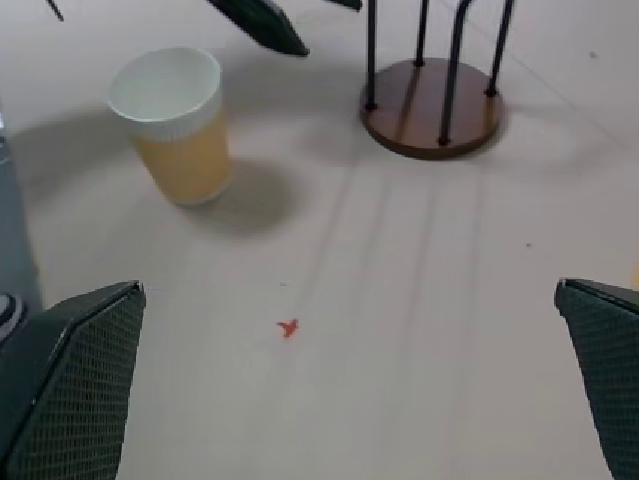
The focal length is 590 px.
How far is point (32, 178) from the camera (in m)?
0.436
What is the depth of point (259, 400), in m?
0.314
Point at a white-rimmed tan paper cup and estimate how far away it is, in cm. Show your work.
Location: (166, 96)
Endpoints: (160, 49), (177, 203)
Size in the image = √((177 - 160)² + (203 - 49)²) = 155 px
True size ≈ 10.0 cm
Distance from the camera = focal length × true size / size in the image = 590 × 10.0 / 155 = 38.1 cm
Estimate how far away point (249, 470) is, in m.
0.292
